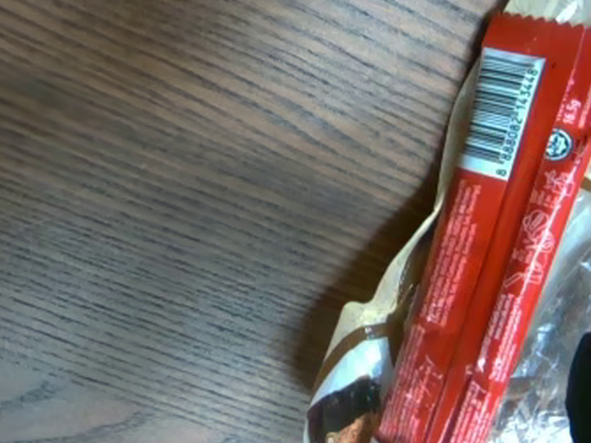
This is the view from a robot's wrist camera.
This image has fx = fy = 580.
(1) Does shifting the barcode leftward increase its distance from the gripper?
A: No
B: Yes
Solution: A
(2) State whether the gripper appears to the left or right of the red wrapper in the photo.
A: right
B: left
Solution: B
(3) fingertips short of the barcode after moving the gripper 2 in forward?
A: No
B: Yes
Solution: B
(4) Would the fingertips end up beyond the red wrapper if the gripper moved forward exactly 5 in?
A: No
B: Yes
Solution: B
